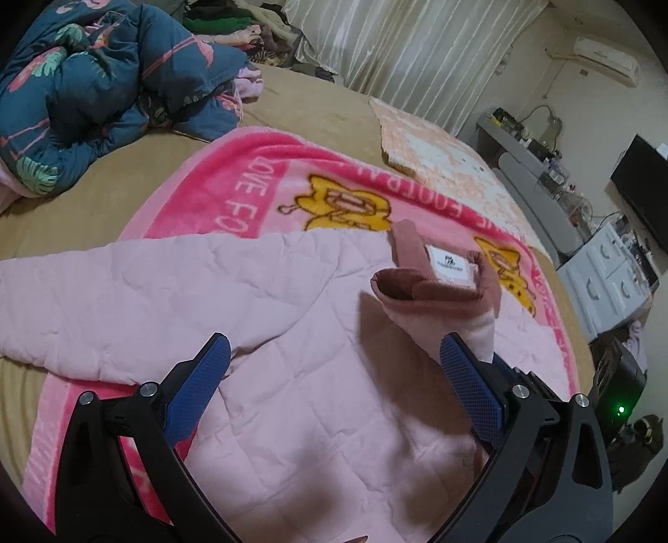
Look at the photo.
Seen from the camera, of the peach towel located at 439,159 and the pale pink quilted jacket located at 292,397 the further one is the peach towel.
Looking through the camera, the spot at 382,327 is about 28 centimetres away.
